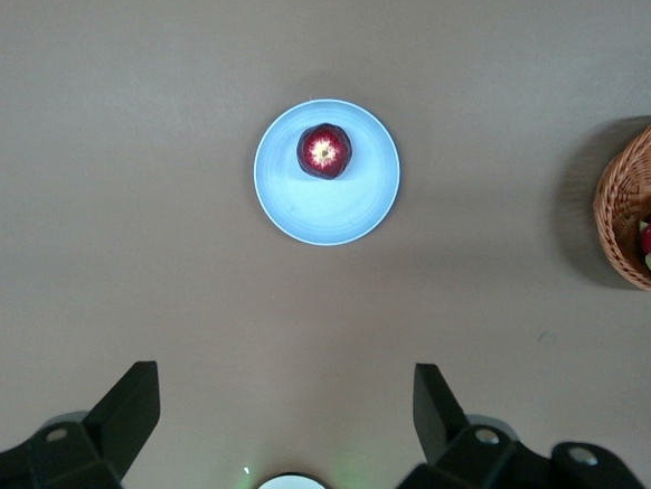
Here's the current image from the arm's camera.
| in-plane offset from the gripper's centerline to the apple | Right 0.9 in / up 4.6 in. |
| tool tip to the apple along axis | 14.7 in. |
